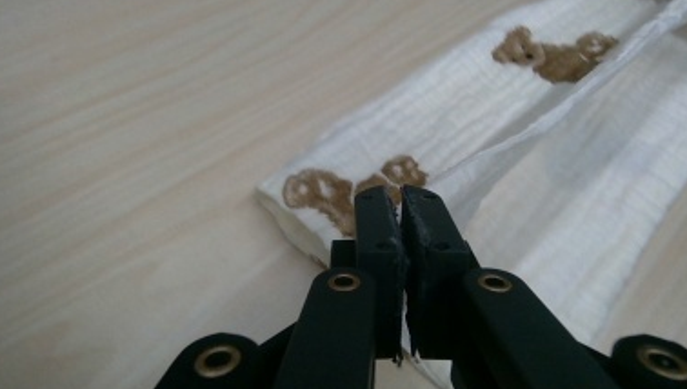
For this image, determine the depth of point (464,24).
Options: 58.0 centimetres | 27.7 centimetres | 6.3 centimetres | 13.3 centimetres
27.7 centimetres
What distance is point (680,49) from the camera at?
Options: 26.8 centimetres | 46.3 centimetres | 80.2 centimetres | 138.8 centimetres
26.8 centimetres
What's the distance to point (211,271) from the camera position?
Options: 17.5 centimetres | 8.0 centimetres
17.5 centimetres
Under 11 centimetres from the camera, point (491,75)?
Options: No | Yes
No
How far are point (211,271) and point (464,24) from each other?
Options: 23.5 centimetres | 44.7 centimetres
23.5 centimetres
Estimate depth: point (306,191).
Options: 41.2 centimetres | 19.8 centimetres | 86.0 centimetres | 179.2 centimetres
19.8 centimetres
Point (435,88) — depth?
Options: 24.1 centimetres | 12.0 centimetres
24.1 centimetres
